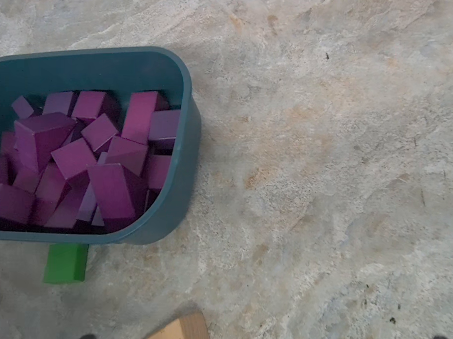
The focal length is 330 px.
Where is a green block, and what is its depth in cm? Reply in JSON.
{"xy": [67, 258], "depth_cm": 29.7}
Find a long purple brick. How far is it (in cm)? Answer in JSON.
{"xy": [165, 119], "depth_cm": 31.0}
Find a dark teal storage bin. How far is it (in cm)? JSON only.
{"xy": [126, 70], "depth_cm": 31.2}
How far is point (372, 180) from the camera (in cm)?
29.7
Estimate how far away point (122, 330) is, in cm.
28.0
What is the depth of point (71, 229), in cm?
29.3
